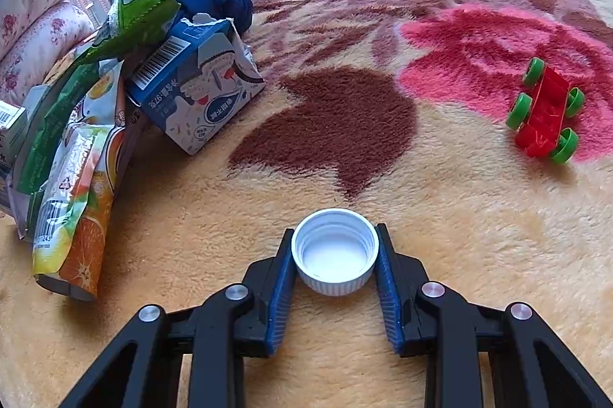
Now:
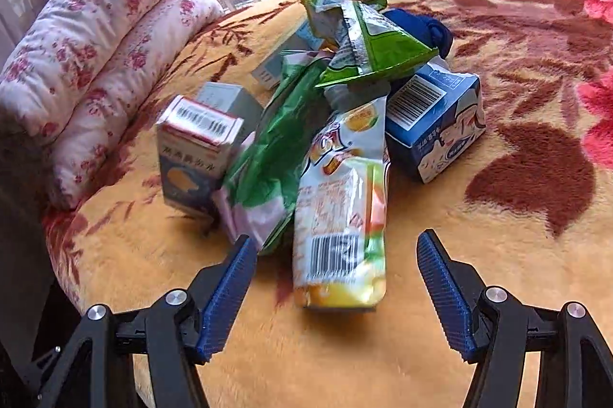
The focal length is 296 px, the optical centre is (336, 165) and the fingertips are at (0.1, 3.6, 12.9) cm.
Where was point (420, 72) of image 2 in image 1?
[175, 31]
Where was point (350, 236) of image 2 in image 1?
[56, 200]
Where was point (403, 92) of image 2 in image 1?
[154, 55]
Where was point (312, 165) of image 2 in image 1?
[61, 141]
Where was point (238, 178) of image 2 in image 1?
[18, 164]
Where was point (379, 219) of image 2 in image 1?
[86, 182]
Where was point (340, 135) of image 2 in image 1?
[84, 106]
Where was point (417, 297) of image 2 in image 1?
[158, 284]
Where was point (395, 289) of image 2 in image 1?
[139, 274]
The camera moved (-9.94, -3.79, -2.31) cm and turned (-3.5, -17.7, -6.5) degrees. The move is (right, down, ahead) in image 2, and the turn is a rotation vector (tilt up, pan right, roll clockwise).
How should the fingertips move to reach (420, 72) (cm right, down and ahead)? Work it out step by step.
Match in image 1: (175, 31)
Lens distortion: too large to triangulate
Depth by eye ≈ 19.4 cm
Right of the camera ≈ 5.9 cm
Down from the camera ≈ -6.6 cm
From the fingertips = (right, down, depth) - fingertips = (5.9, -6.6, 19.4) - (0.1, 3.6, 12.9) = (5.8, -10.2, 6.5) cm
Between the fingers? no
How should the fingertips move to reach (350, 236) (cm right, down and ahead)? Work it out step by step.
Match in image 1: (56, 200)
Lens distortion: too large to triangulate
Depth by eye ≈ 14.4 cm
Right of the camera = (x - centre x) · depth / focal length = (350 - 336) · 14.4 / 296 = 0.7 cm
Down from the camera = (y - centre y) · depth / focal length = (236 - 165) · 14.4 / 296 = 3.5 cm
From the fingertips = (right, down, depth) - fingertips = (0.7, 3.5, 14.4) - (0.1, 3.6, 12.9) = (0.6, -0.1, 1.5) cm
Between the fingers? maybe
